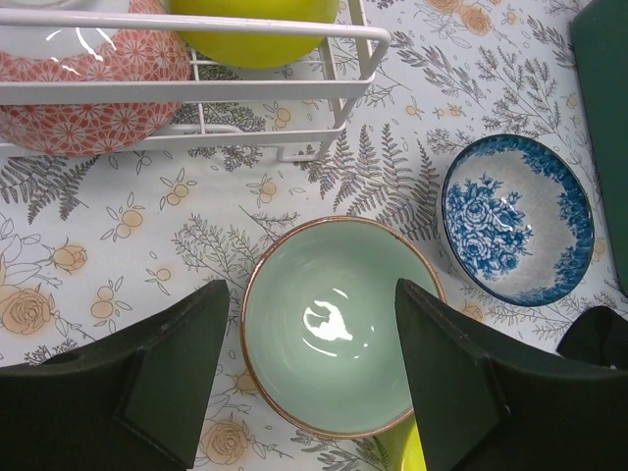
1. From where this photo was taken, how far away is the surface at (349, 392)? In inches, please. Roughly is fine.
9 in
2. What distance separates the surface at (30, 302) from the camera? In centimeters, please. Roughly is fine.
23 cm
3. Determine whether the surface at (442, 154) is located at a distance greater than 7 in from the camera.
yep
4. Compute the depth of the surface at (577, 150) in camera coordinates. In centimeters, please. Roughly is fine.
35 cm
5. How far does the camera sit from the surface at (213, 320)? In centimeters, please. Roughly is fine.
13 cm
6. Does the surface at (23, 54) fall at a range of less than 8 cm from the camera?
nope
